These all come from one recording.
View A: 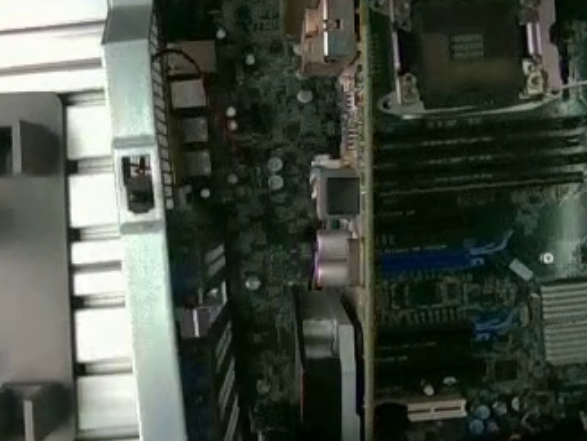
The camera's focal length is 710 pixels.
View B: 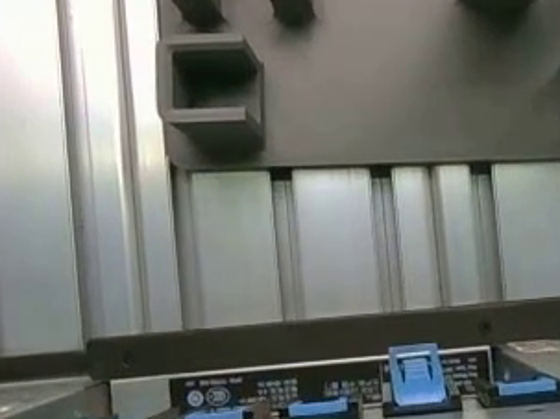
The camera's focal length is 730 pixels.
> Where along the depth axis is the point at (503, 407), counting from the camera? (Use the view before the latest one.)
Roughly 39.2 centimetres.
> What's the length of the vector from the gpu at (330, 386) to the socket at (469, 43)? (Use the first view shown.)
Roughly 29.5 centimetres.
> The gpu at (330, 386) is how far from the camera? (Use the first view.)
Roughly 13.8 centimetres.
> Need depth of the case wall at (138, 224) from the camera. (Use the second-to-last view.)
Roughly 24.4 centimetres.
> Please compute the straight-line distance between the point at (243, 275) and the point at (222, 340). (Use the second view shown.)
Roughly 2.8 centimetres.
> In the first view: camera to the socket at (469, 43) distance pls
Roughly 38.7 centimetres.
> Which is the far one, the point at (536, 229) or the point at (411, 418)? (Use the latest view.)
The point at (536, 229).
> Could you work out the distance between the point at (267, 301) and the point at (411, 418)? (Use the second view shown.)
Roughly 15.6 centimetres.
